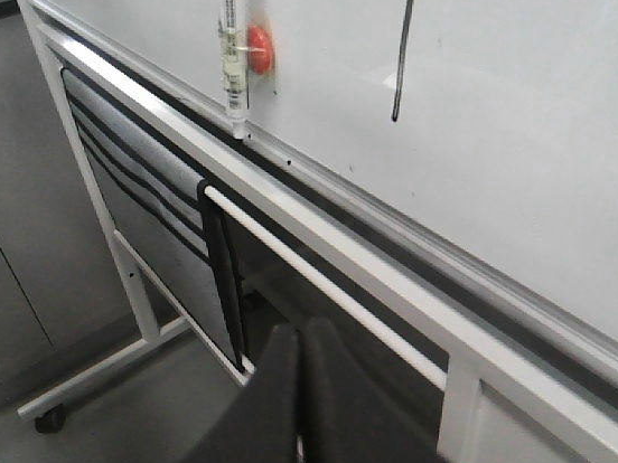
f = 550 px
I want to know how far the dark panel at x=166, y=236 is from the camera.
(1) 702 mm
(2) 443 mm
(1)
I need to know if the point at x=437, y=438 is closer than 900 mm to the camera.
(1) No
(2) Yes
(2)
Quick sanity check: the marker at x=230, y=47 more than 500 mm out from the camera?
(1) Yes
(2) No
(2)
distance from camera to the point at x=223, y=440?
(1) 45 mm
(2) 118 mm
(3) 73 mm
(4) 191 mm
(3)
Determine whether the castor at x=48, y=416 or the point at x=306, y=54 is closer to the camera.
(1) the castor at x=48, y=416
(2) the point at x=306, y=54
(2)
